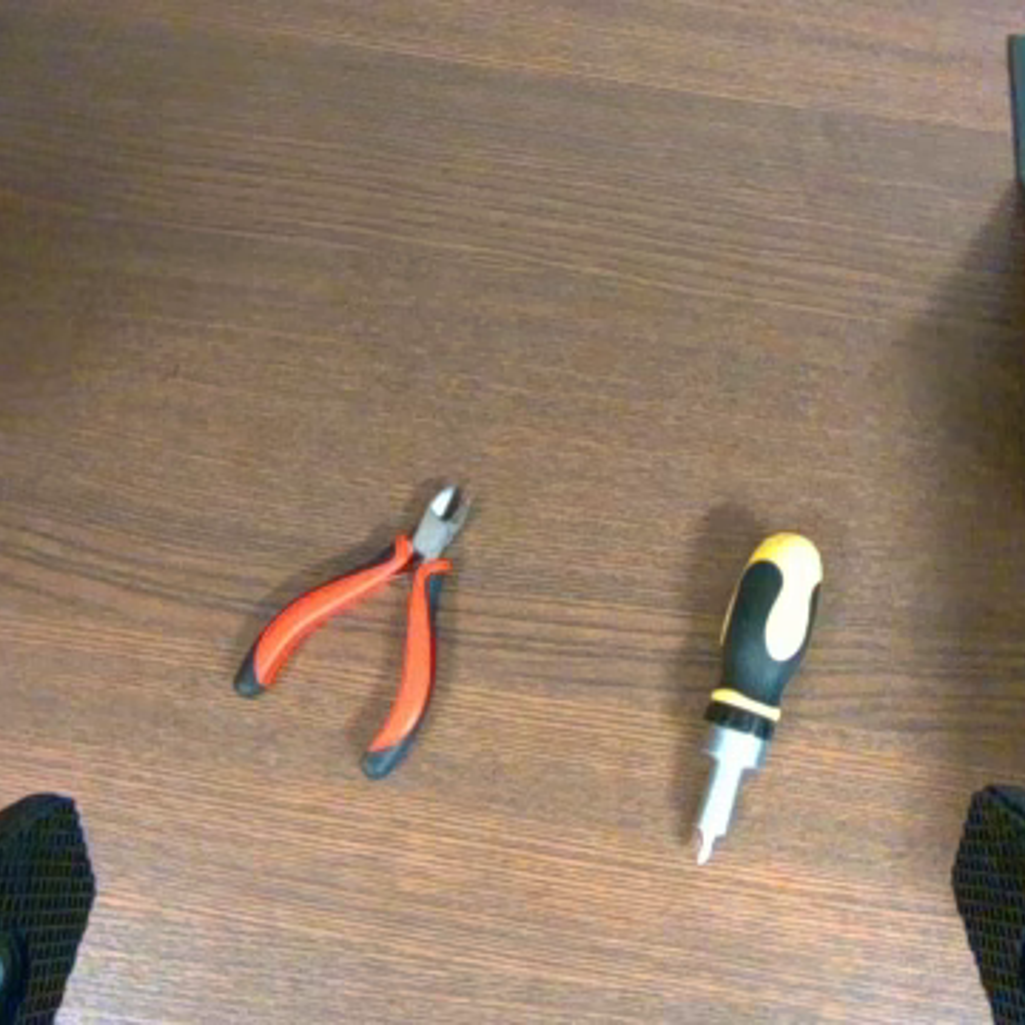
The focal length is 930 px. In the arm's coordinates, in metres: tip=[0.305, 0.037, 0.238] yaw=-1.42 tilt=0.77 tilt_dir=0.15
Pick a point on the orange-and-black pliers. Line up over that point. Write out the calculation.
Orange-and-black pliers: at (417, 553)
Spot straight below the gripper: (521, 819)
Offset right in the image ≈ -0.040 m
Offset up in the image ≈ 0.094 m
Image right, in the arm's axes = (cos(yaw), sin(yaw)) = (cos(-1.42), sin(-1.42)) = (0.150, -0.989)
Image up, in the arm's axes = (-sin(yaw), cos(yaw)) = (0.989, 0.150)
Move = offset right × image right + offset up × image up = -0.040 × (0.150, -0.989) + 0.094 × (0.989, 0.150) = (0.087, 0.054) m
Target = tip + move = (0.305, 0.037) + (0.087, 0.054) = (0.392, 0.091) m
Length of the move = √(0.087² + 0.054²) = 0.102 m
Lined up before the move (within 0.02 m)? 0.102 ≥ 0.02, so no
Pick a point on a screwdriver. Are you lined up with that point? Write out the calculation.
Screwdriver: at (770, 616)
Spot straight below the gripper: (521, 819)
Offset right in the image ≈ 0.086 m
Offset up in the image ≈ 0.068 m
Image right, in the arm's axes = (cos(yaw), sin(yaw)) = (cos(-1.42), sin(-1.42)) = (0.150, -0.989)
Image up, in the arm's axes = (-sin(yaw), cos(yaw)) = (0.989, 0.150)
Move = offset right × image right + offset up × image up = 0.086 × (0.150, -0.989) + 0.068 × (0.989, 0.150) = (0.080, -0.075) m
Target = tip + move = (0.305, 0.037) + (0.080, -0.075) = (0.385, -0.038) m
Length of the move = √(0.080² + (-0.075)²) = 0.110 m
Lined up (within 0.02 m)? 0.110 ≥ 0.02, so no
